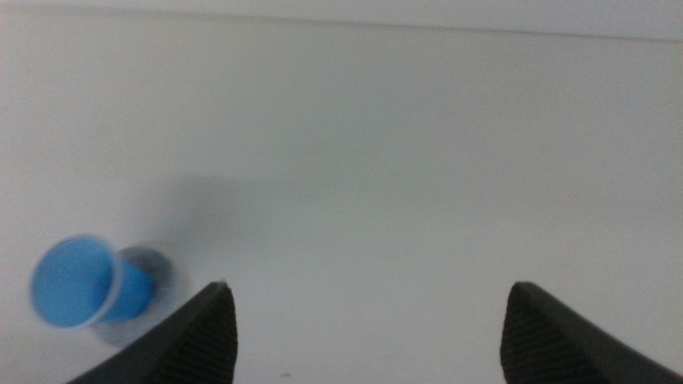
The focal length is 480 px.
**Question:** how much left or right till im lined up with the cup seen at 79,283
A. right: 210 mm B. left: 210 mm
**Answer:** B

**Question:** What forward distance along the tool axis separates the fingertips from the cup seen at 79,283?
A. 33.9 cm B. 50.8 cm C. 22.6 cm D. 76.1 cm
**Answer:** C

